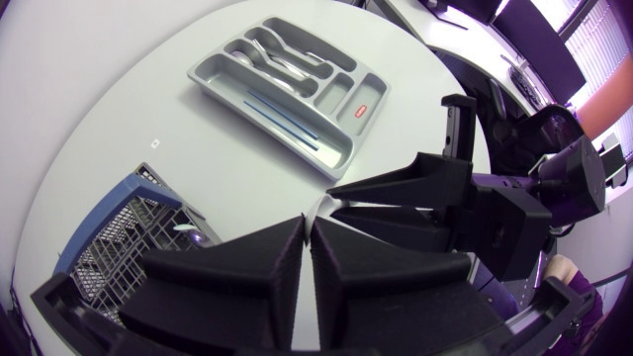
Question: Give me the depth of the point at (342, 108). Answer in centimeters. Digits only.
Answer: 42.5

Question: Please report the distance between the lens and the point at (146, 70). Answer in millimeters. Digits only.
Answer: 423

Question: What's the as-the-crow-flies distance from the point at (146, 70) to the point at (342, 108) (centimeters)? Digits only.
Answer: 48.7

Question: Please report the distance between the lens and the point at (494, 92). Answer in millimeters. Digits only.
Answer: 733

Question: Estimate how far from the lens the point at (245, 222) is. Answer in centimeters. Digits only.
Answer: 34.2

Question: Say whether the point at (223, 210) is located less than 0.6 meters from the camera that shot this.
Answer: Yes

